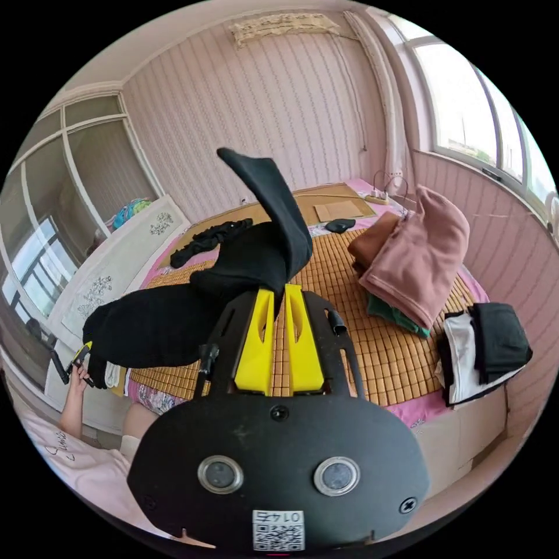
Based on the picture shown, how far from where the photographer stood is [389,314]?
0.37 meters

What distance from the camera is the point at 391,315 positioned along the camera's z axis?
36.5cm
